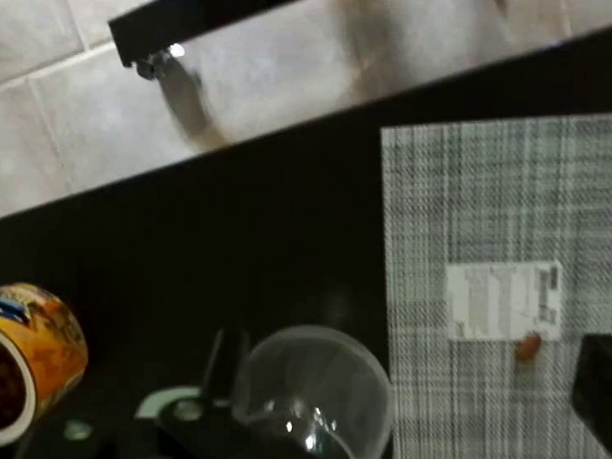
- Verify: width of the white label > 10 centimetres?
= nope
